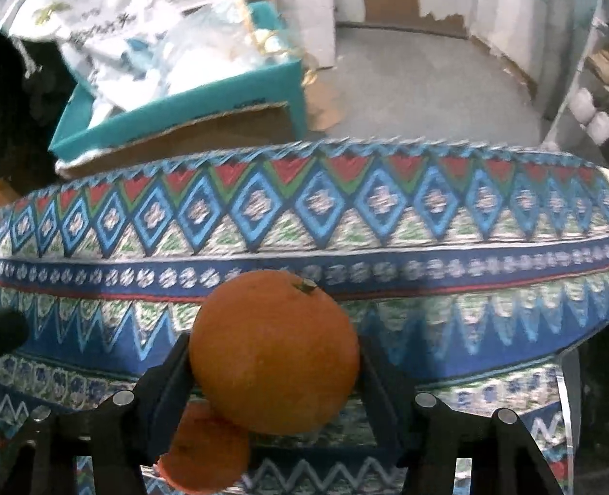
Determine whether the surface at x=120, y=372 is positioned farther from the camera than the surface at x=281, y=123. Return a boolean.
false
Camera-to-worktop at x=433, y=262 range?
16.1 cm
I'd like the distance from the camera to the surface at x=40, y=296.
15.6 cm
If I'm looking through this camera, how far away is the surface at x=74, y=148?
29.0 cm
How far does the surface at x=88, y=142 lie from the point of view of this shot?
29.2 cm
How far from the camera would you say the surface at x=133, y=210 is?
17.8 cm
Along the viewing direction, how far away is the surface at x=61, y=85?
33.2 cm
